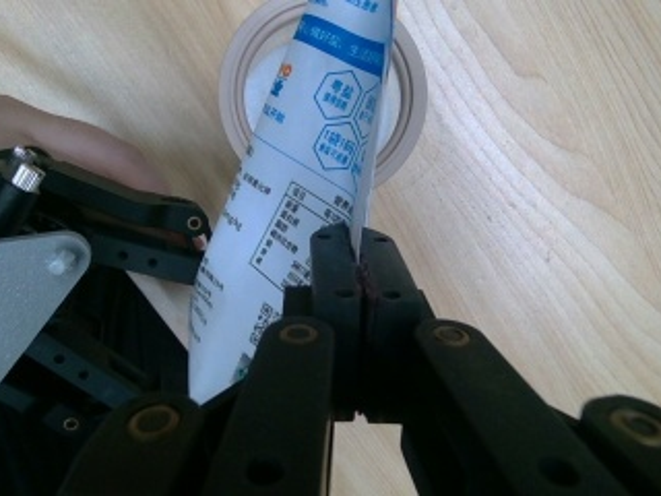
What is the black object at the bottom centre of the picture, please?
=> It is a black mechanical gripper with its jaws closed together.
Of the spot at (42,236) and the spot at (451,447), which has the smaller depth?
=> the spot at (451,447)
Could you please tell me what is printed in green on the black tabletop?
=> The tabletop is actually light wood, with no green printing.
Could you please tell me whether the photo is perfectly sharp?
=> No, the photo is somewhat soft and grainy, so small print is hard to read.
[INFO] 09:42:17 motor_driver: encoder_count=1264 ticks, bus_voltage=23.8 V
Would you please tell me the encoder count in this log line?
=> 1264 ticks
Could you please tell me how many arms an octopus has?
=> An octopus has eight arms.
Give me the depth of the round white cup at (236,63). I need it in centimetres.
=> 16.2 centimetres
